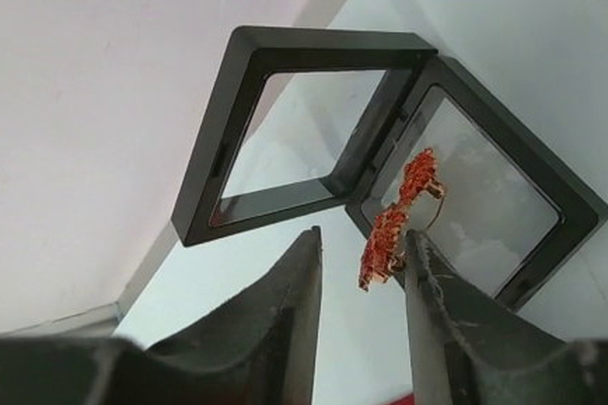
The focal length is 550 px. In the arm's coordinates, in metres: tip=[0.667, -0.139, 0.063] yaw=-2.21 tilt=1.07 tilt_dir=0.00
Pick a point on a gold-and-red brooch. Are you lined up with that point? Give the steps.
Gold-and-red brooch: pixel (380, 262)
Going straight down, the gripper lands at: (445, 223)
Gap right in the picture ≈ -0.009 m
Gap up in the picture ≈ -0.012 m
Picture right, in the arm's axes = (cos(yaw), sin(yaw)) = (cos(-2.21), sin(-2.21)) = (-0.597, -0.803)
Picture up, in the arm's axes = (-sin(yaw), cos(yaw)) = (0.803, -0.597)
Move = gap right × picture right + gap up × picture up = -0.009 × (-0.597, -0.803) + (-0.012) × (0.803, -0.597) = (-0.004, 0.014) m
Target = tip + move = (0.667, -0.139) + (-0.004, 0.014) = (0.663, -0.125) m
Distance to move = √((-0.004)² + 0.014²) = 0.015 m
Lined up (within 0.02 m)? 0.015 < 0.02, so yes
